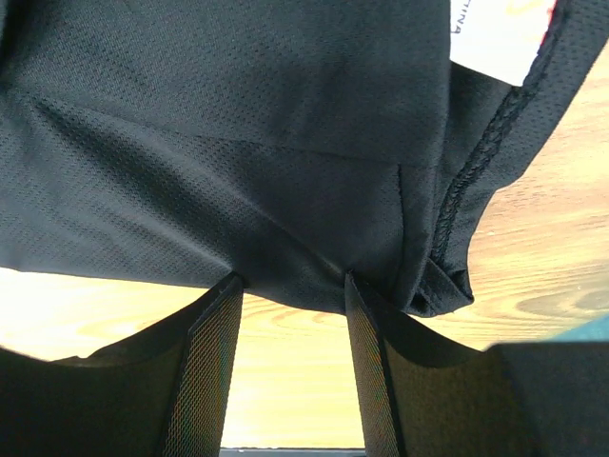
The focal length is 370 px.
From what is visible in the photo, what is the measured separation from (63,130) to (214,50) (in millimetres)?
55

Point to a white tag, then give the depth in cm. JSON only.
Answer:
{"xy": [495, 33], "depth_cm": 8.3}

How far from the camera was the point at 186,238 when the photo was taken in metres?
0.135

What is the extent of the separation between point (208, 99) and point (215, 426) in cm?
9.1

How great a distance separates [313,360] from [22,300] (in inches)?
5.72

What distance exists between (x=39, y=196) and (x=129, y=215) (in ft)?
0.103

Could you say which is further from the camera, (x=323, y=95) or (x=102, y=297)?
(x=102, y=297)

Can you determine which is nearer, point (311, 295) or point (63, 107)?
point (63, 107)

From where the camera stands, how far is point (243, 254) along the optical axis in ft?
0.465

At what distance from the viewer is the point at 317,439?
0.289 metres

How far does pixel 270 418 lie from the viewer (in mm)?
264

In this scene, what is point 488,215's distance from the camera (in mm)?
124

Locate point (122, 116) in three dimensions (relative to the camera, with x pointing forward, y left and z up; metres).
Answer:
(0.106, 0.053, 0.033)

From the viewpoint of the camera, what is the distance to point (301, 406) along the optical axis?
0.801 ft

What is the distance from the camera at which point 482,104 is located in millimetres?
98

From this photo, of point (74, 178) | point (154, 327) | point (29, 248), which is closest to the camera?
point (154, 327)

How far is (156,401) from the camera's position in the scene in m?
0.067

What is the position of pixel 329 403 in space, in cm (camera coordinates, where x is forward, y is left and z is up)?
(23.9, -1.5, -11.1)
